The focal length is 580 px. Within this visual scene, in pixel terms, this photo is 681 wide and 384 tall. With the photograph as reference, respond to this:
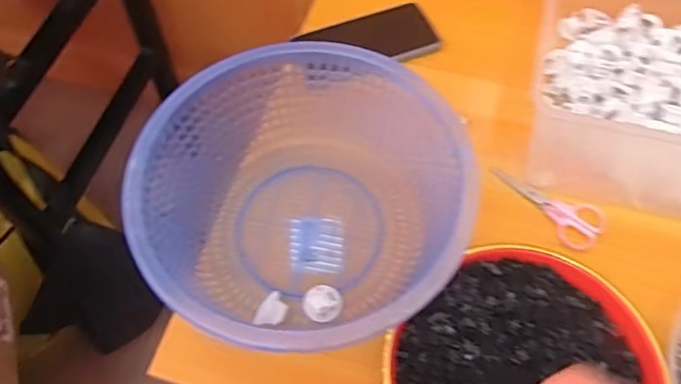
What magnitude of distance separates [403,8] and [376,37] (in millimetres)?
48

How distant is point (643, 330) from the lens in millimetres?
467

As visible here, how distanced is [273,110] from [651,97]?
376 millimetres

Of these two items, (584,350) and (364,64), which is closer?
(584,350)

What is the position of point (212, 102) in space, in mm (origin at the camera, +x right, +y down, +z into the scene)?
(-117, -82, 531)

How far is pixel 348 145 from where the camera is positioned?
0.576 metres

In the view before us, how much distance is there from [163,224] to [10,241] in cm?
46.7

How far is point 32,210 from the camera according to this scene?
30.56 inches

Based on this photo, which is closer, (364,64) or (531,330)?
(531,330)

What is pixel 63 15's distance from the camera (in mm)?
705

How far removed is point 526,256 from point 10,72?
58.0cm

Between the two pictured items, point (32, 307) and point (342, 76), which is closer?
point (342, 76)

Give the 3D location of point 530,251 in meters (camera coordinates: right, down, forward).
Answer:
(0.166, 0.052, 0.506)

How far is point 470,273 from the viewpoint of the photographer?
0.506 m

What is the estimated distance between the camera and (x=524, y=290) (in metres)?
0.492

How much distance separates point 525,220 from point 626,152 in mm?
120

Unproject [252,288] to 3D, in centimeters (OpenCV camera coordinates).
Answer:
(-8.1, 8.8, 53.1)

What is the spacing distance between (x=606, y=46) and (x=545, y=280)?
293mm

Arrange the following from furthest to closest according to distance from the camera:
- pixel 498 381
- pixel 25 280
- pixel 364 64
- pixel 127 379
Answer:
pixel 127 379 > pixel 25 280 > pixel 364 64 > pixel 498 381

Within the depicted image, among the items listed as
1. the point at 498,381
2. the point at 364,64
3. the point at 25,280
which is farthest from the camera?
the point at 25,280

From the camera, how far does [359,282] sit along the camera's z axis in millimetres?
530

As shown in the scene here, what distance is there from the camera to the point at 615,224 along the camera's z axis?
2.219 feet

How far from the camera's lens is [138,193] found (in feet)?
1.507
